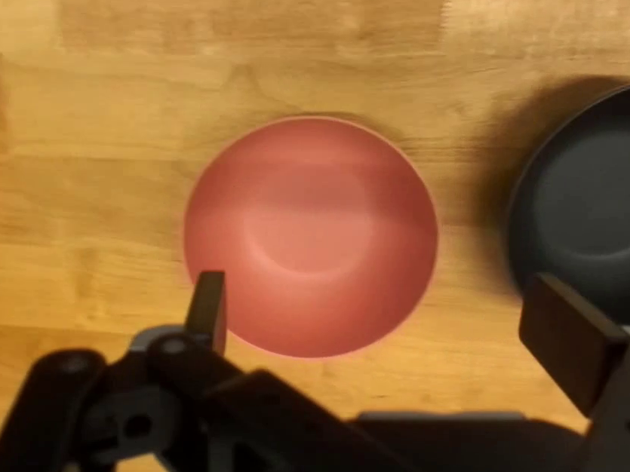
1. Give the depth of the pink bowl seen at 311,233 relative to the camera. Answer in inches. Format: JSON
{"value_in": 17}
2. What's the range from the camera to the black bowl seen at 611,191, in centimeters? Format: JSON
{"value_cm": 41}
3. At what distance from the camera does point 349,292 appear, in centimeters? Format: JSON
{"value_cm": 43}
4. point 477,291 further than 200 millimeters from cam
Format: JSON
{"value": true}
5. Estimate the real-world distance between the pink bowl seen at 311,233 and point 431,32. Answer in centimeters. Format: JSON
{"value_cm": 17}
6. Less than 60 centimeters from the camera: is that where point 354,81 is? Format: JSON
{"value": true}
